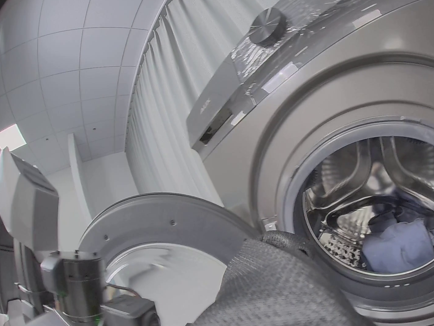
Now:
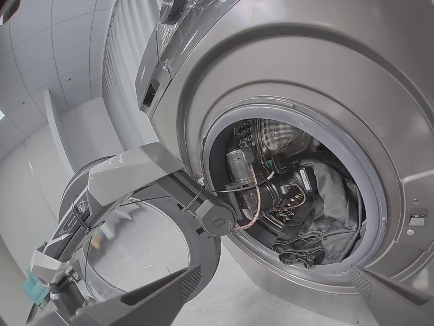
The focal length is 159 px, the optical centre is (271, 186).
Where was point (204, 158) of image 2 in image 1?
[288, 194]
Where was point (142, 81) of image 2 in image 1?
[202, 114]
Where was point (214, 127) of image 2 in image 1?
[317, 153]
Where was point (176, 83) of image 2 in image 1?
[262, 109]
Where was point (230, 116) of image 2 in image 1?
[343, 138]
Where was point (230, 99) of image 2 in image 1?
[341, 122]
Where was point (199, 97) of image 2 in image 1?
[294, 123]
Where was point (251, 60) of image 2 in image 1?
[370, 81]
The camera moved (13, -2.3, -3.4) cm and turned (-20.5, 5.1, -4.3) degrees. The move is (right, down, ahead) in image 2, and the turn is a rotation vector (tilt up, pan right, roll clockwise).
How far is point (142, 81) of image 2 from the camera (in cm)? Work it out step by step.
In image 1: (202, 114)
Lens distortion: too large to triangulate
Depth by eye ≈ 24.4 cm
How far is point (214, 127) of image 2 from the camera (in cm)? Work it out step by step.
In image 1: (317, 153)
Lens distortion: too large to triangulate
Depth by eye ≈ 21.6 cm
